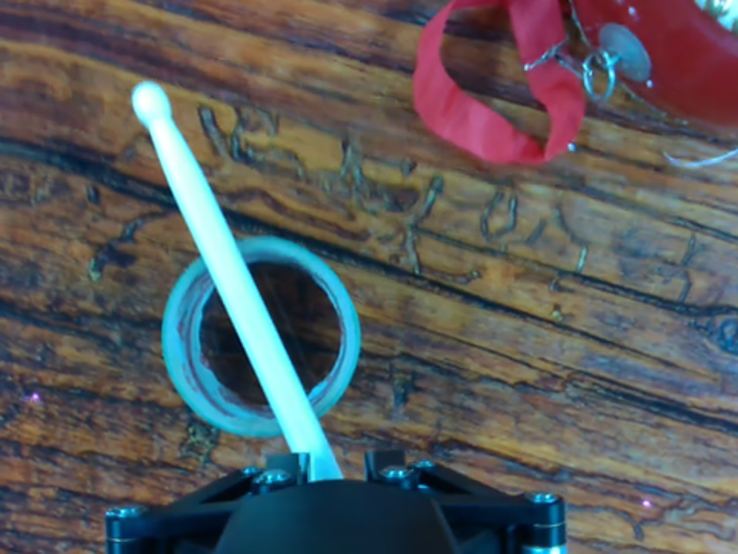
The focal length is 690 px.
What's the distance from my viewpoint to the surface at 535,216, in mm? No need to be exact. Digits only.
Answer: 366
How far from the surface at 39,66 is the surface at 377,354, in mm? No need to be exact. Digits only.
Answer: 227
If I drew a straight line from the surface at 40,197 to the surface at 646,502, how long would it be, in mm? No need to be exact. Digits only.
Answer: 345
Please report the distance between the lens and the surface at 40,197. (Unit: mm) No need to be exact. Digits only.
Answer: 347
